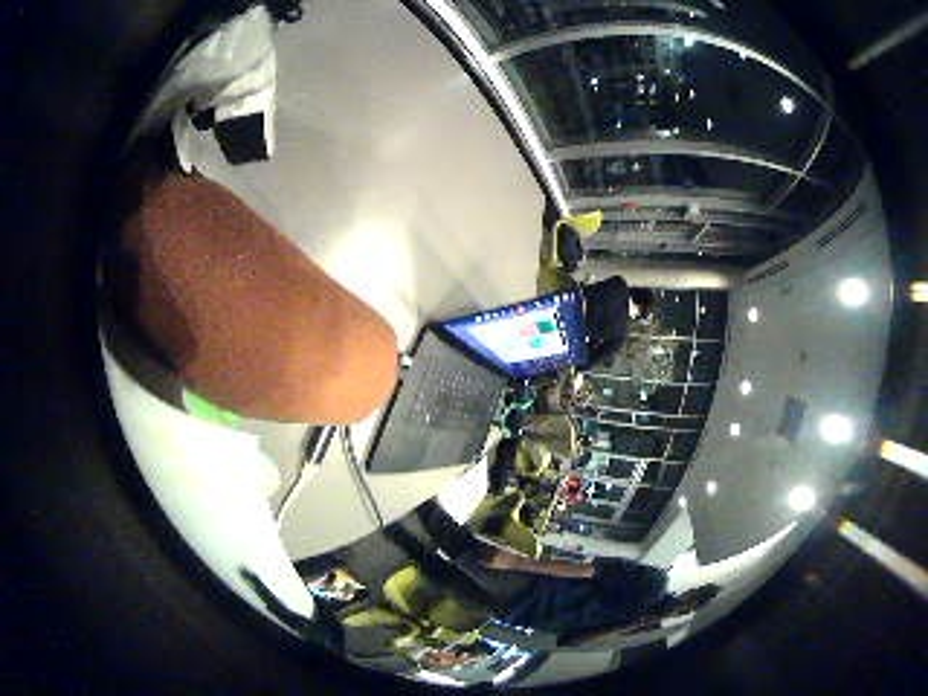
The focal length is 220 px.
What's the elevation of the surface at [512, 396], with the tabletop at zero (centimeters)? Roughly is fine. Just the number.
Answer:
3
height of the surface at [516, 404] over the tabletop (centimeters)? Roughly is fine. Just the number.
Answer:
5
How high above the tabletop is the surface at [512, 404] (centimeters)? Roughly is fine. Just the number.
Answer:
4
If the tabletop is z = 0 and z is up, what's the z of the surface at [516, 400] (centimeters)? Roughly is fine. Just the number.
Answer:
4
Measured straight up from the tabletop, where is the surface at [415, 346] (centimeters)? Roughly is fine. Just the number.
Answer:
0
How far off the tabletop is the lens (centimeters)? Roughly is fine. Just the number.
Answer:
26
